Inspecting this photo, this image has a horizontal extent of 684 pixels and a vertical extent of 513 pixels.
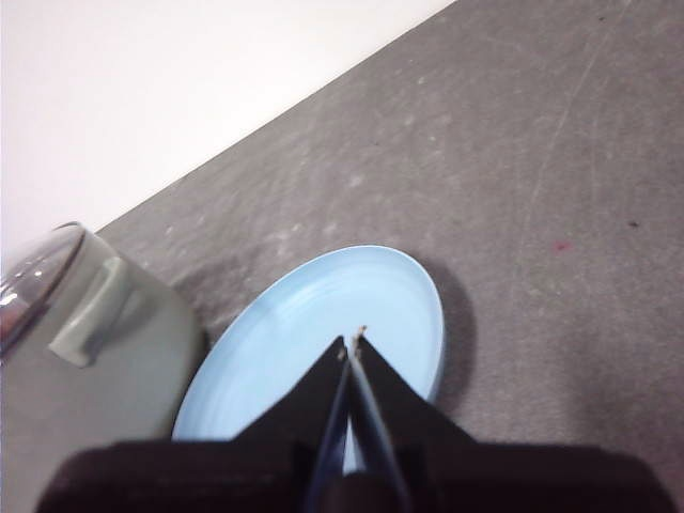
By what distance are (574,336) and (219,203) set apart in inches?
20.93

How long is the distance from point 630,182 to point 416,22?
511mm

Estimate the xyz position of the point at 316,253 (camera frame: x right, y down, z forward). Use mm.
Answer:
(-30, -1, 425)

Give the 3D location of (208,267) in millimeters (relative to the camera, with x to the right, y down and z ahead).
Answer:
(-158, 14, 537)

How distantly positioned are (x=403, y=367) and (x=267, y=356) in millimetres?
123

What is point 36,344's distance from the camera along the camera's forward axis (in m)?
0.28

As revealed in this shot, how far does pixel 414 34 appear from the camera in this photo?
668mm

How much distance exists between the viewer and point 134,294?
0.32 m

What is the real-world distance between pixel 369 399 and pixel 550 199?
0.25 meters

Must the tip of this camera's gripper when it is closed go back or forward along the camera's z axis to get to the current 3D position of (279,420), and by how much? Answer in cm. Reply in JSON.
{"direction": "back", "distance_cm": 4.9}

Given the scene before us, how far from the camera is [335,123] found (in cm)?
61.2

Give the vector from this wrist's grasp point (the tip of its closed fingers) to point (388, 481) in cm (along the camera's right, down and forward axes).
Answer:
(0.6, 1.0, -5.8)

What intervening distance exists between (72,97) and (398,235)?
0.71m

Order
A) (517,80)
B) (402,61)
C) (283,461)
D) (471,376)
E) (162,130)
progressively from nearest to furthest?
1. (283,461)
2. (471,376)
3. (517,80)
4. (402,61)
5. (162,130)

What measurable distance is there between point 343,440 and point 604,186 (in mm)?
242

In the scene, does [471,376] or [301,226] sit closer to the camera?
[471,376]

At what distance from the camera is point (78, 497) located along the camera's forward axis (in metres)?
0.05

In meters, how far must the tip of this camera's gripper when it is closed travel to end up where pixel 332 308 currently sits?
0.22

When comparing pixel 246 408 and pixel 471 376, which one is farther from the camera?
pixel 246 408

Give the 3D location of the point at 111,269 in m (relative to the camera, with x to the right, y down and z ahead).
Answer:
(-0.160, 0.010, 0.324)

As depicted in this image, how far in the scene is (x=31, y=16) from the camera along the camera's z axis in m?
0.72

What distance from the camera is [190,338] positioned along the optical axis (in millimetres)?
376

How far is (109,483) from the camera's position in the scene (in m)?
0.05

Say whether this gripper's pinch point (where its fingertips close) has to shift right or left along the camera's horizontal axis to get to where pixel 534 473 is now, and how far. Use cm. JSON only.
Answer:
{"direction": "right", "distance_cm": 2.1}

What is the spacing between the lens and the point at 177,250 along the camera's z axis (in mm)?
634

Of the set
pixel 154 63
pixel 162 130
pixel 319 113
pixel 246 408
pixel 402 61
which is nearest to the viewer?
pixel 246 408

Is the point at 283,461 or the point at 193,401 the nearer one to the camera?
the point at 283,461
